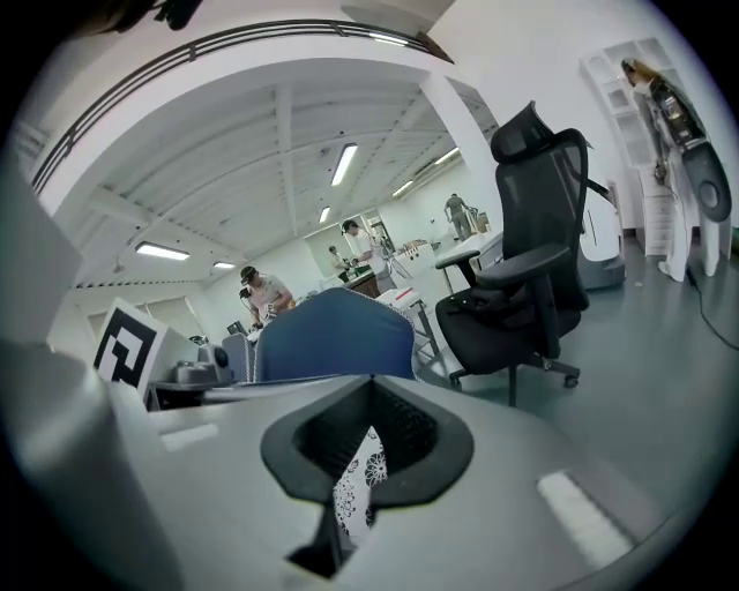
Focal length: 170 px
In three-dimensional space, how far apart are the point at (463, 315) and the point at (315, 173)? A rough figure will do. It comes to 341 centimeters.
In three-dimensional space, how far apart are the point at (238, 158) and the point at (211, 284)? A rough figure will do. It comes to 451 centimeters.
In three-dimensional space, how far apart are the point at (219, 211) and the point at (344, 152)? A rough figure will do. It comes to 220 centimeters.
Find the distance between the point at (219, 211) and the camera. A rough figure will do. Roughly 217 centimeters from the viewpoint.
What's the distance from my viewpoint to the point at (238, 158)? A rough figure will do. That's 145 centimeters.
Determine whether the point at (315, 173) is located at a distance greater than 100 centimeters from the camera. yes
